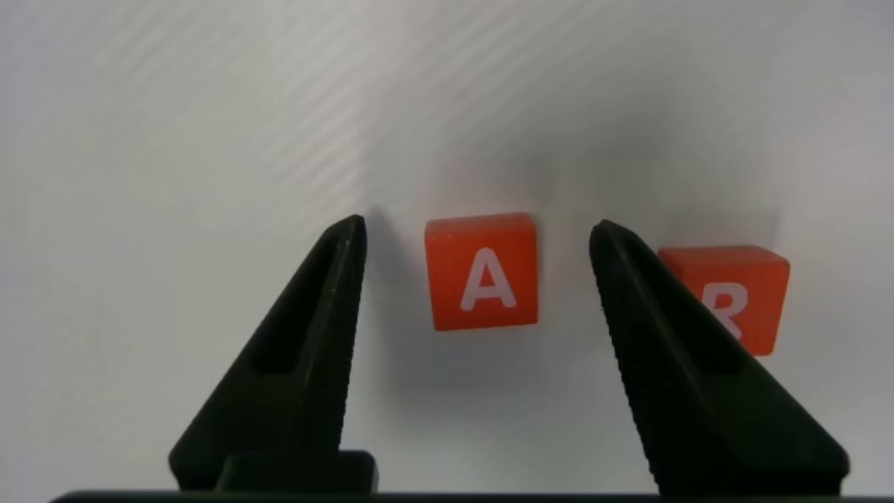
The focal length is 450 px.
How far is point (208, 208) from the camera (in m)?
0.134
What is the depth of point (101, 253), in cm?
14.0
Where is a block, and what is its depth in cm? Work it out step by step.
Location: (479, 246)
Opposite edges: (427, 276), (536, 267)
Size in pixels = sqrt((536 - 427)^2 + (276 - 267)^2) = 109 px
Physical size: about 2.9 cm
Depth = focal length * physical size / size in pixels = 450 * 2.9 / 109 = 12.0 cm
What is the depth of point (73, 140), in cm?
13.0
